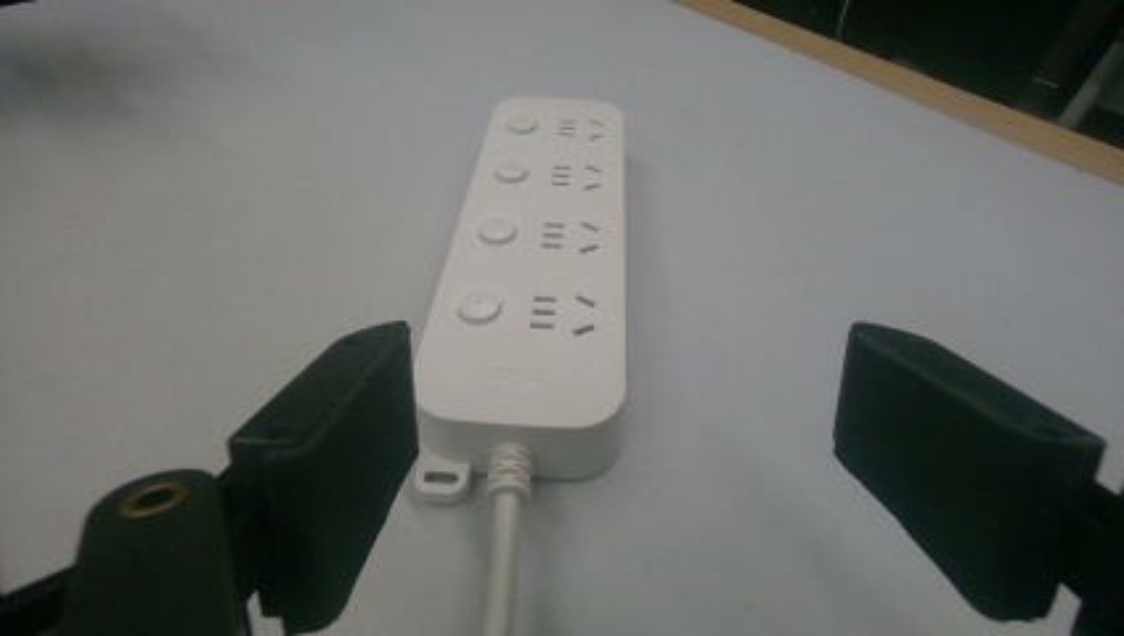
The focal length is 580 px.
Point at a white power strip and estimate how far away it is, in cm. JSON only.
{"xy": [520, 353], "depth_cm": 18.5}
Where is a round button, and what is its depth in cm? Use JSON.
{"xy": [478, 311], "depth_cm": 19.5}
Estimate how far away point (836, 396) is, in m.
0.220
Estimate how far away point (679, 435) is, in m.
0.205
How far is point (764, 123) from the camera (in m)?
0.368
